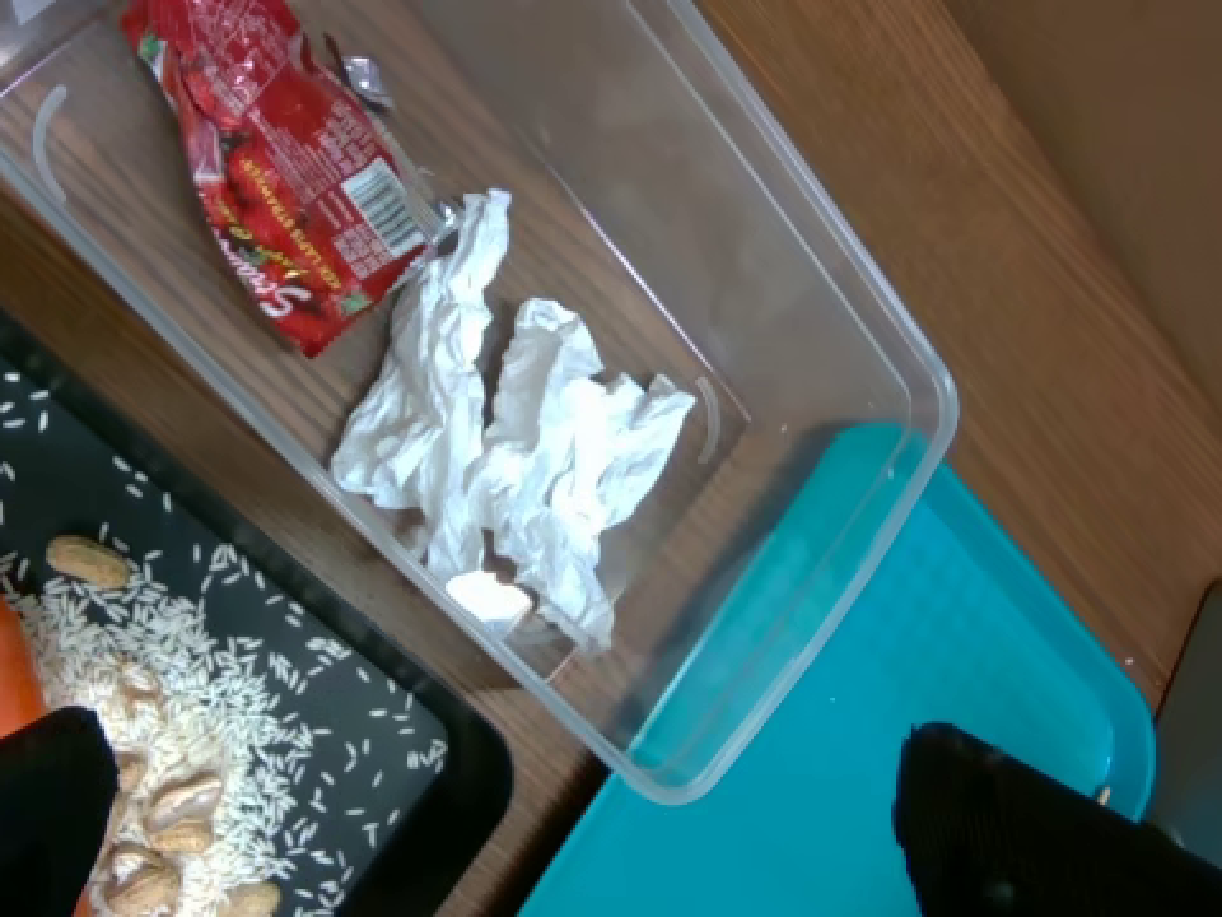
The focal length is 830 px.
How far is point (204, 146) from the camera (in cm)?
26.6
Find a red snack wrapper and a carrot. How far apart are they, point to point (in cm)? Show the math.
Red snack wrapper: pixel (304, 194), depth ≈ 28.1 cm
Carrot: pixel (3, 686), depth ≈ 24.4 cm
Gap in the image plane ≈ 17.7 cm
Depth gap = 28.1 − 24.4 = 3.7 cm
Total distance = √(gap in the image plane² + depth gap²) = √(17.7² + 3.7²) = 18.1 cm
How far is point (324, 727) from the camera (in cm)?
30.2
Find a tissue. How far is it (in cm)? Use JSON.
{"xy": [411, 447], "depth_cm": 29.7}
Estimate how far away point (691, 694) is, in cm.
34.2
